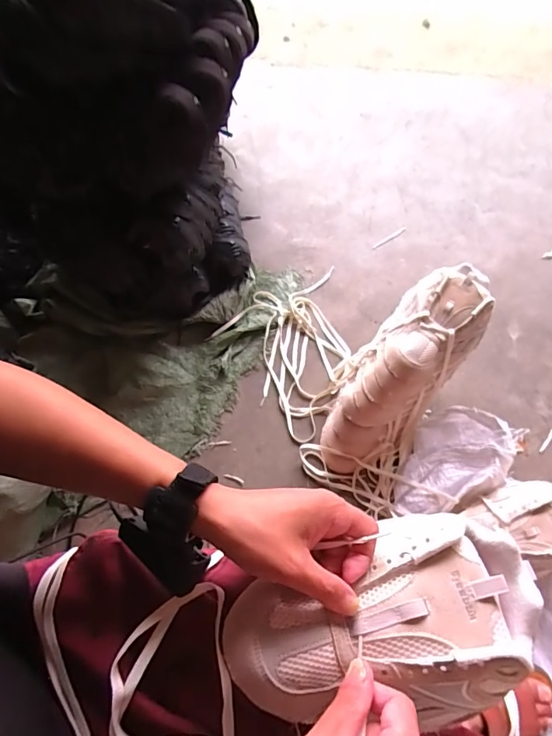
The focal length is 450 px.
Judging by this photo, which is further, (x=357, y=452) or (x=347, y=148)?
(x=347, y=148)

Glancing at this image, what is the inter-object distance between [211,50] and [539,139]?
93.4 cm

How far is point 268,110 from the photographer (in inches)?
46.97

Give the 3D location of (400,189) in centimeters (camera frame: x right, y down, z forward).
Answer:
(31.3, -44.7, 111.9)

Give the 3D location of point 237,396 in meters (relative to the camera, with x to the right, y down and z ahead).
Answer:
(-0.079, 0.058, 0.911)

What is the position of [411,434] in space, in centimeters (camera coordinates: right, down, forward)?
(25.5, 12.5, 83.8)

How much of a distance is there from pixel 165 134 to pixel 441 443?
685 millimetres

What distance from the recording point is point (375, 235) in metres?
1.07

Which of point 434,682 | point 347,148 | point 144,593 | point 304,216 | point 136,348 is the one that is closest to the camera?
point 434,682

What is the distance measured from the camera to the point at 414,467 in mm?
808

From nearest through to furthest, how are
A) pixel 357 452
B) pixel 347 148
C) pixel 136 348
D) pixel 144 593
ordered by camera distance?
pixel 144 593, pixel 357 452, pixel 136 348, pixel 347 148

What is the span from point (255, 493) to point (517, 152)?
3.950 ft

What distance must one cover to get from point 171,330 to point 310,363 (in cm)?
30.4

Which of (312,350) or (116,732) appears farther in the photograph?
(312,350)

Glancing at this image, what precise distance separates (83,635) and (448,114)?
4.461ft

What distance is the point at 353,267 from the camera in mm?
1045

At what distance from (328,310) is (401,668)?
766 mm

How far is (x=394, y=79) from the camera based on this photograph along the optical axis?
1262 millimetres

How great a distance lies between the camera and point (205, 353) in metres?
0.95

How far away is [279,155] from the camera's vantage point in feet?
3.79

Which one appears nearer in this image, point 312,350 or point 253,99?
point 312,350

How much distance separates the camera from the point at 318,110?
3.871 ft

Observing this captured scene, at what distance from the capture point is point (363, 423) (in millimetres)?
799
